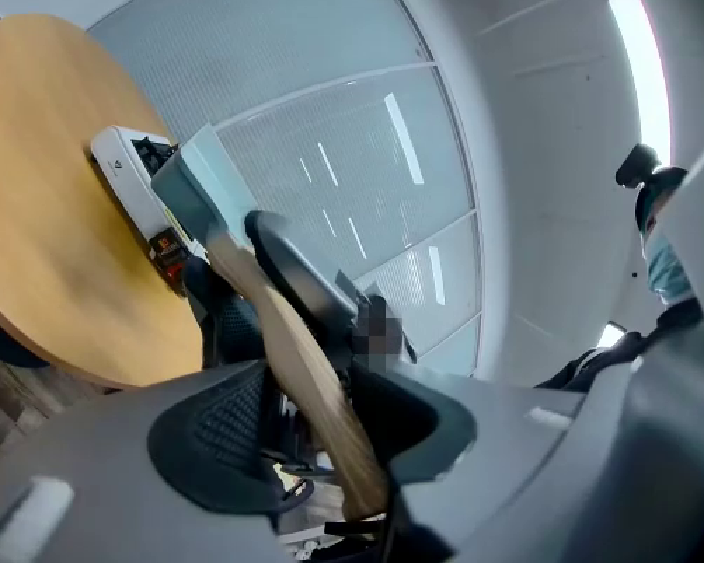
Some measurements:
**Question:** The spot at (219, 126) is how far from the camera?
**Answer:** 70.9 centimeters

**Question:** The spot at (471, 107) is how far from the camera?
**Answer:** 121.0 centimeters

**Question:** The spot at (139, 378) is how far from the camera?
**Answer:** 16.4 centimeters

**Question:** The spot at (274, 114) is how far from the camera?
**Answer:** 80.4 centimeters

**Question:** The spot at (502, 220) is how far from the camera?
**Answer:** 173.3 centimeters

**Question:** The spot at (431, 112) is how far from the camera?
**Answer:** 110.7 centimeters

